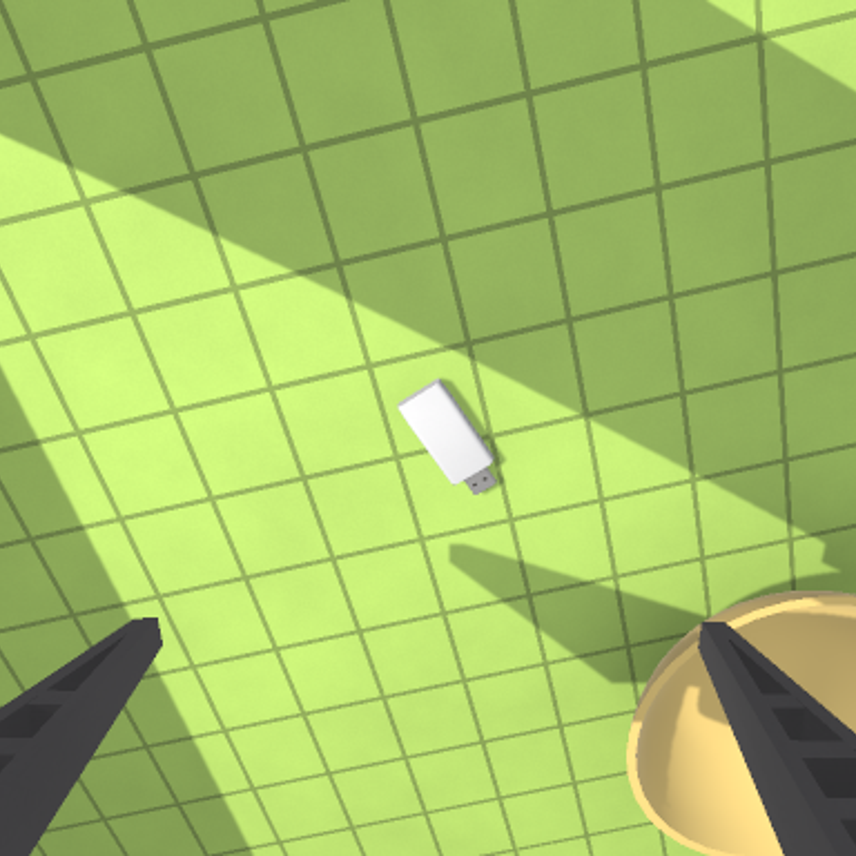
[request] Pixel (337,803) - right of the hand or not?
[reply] No
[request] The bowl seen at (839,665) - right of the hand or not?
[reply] Yes
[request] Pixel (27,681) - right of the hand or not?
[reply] No
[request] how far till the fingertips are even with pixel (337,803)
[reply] 7.2 cm
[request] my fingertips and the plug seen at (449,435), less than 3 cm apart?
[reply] No
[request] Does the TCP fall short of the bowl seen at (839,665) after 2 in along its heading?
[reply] Yes
